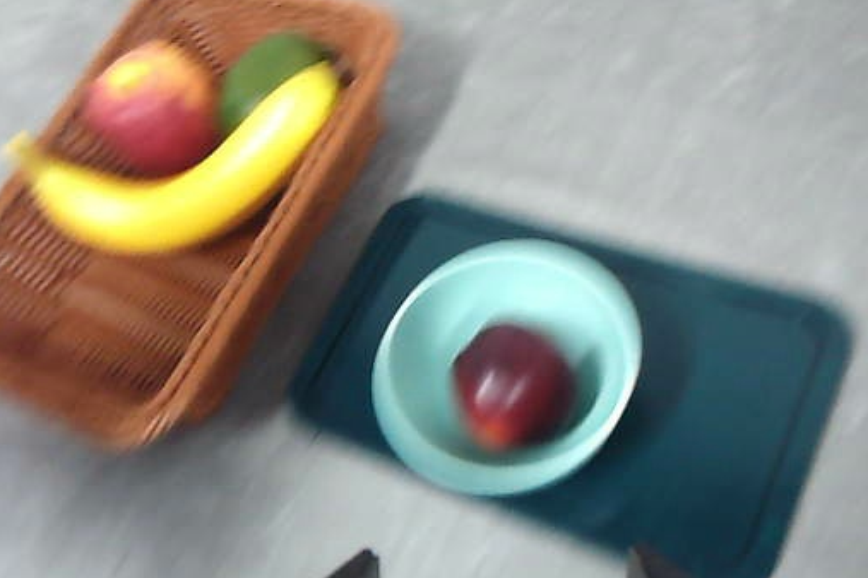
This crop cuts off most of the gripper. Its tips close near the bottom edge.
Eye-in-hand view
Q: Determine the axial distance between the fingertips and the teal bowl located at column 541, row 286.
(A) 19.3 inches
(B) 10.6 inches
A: (B)
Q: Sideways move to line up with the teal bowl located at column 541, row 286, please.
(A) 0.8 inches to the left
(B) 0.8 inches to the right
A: (B)
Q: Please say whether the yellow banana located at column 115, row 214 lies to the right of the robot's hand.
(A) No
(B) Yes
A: (A)
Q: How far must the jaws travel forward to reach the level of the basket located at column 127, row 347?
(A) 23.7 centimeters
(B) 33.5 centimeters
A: (B)
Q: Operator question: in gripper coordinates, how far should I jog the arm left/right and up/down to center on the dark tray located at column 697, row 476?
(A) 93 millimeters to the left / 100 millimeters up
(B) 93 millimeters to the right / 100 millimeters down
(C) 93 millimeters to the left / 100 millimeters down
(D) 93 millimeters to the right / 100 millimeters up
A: (B)
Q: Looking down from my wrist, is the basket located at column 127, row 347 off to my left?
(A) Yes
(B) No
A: (A)
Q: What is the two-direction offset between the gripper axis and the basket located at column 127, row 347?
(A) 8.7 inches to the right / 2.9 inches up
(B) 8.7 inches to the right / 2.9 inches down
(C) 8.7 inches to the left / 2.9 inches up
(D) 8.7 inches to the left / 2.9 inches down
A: (D)
